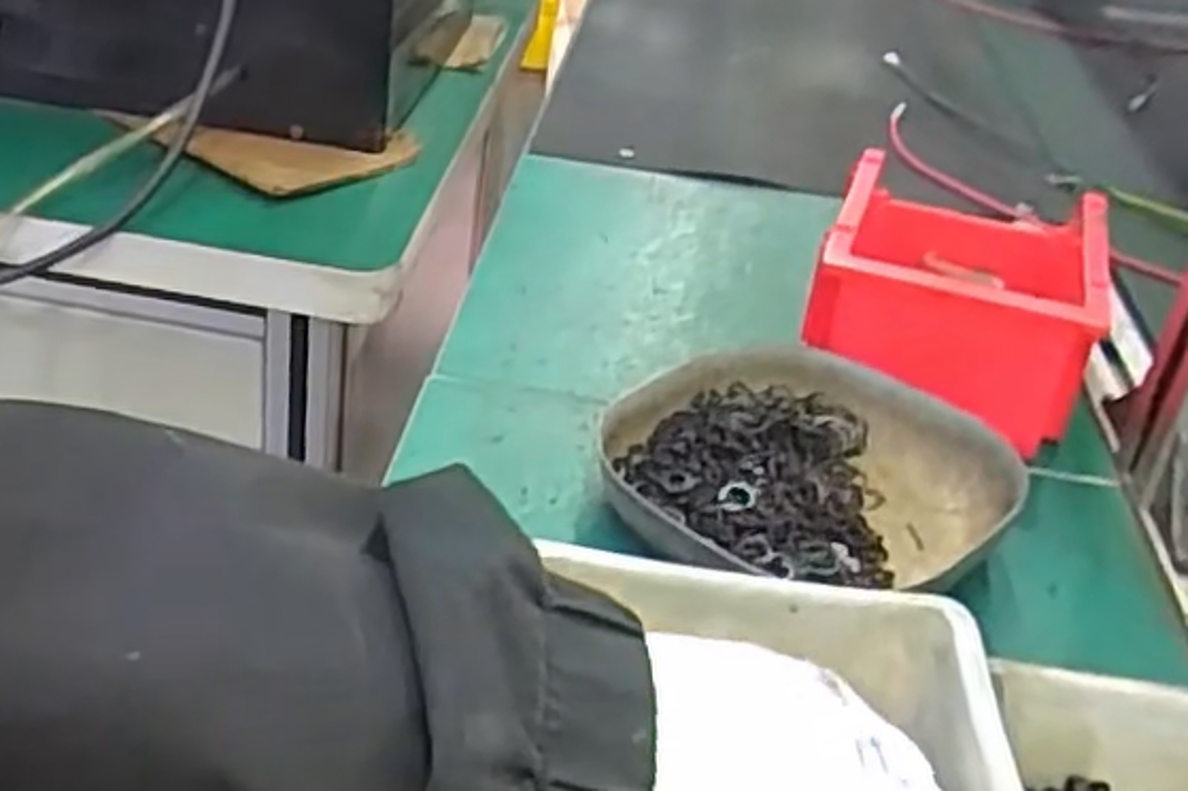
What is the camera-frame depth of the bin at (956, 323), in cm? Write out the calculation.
Edges: (837, 211), (1109, 331)
True span across the view ≈ 13.7 cm
Span in pixels = √((1109 − 837)² + (331 − 211)²) = 297 px
Focal length ≈ 1270 px
Distance = focal length × true span ÷ span in pixels = 1270 × 13.7 ÷ 297 = 58.6 cm
